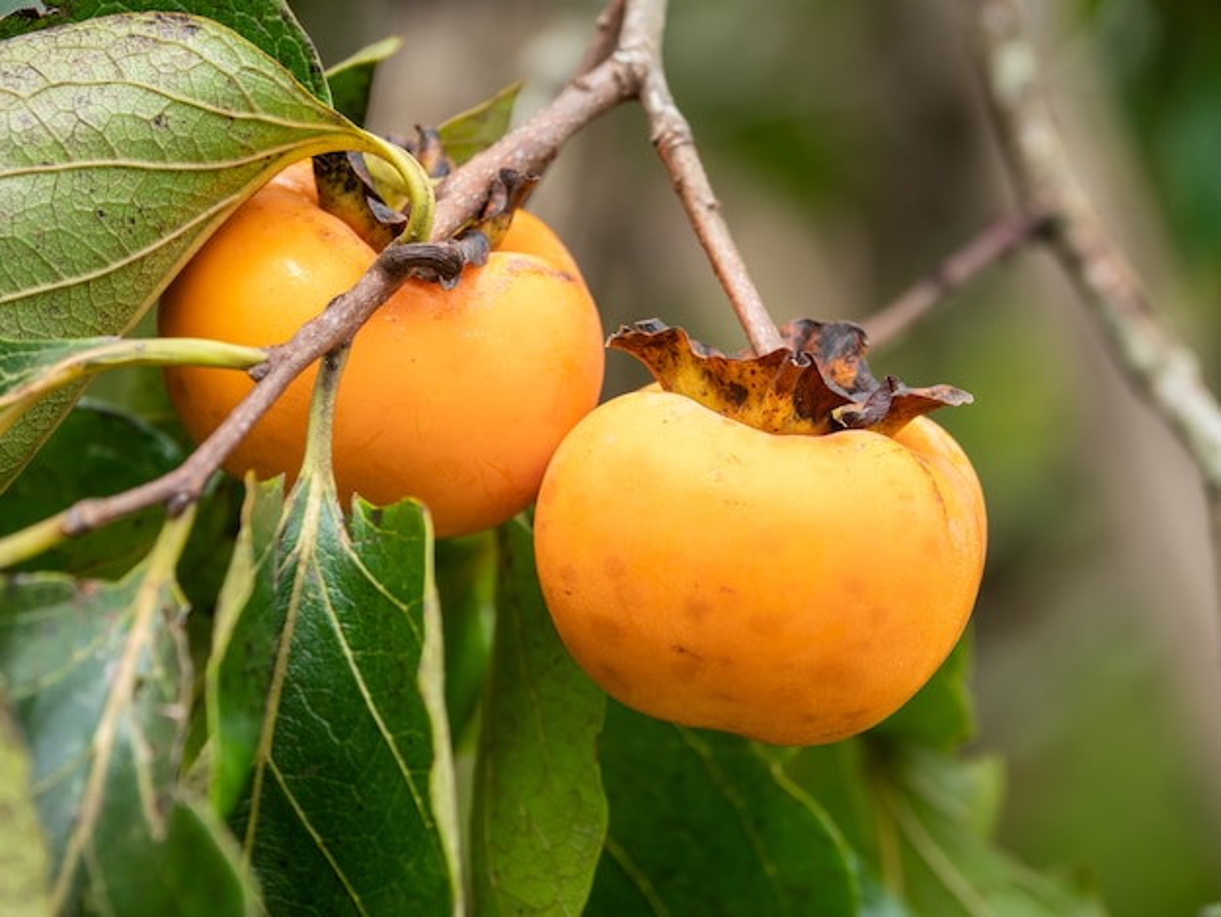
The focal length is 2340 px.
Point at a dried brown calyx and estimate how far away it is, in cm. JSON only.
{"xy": [787, 381], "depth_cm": 34.8}
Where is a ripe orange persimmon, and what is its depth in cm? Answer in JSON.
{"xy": [404, 365], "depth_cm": 35.1}
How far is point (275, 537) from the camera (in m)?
0.35
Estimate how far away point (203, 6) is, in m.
0.37
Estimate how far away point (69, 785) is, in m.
0.31
